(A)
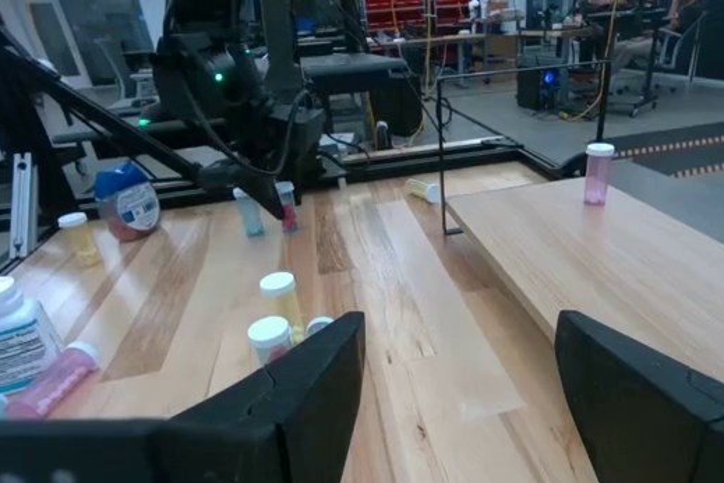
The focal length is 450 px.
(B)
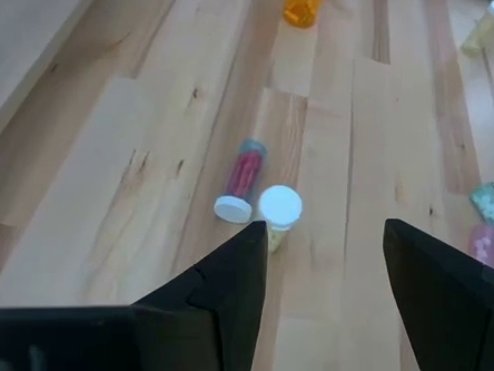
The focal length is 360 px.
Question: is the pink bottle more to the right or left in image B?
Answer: right

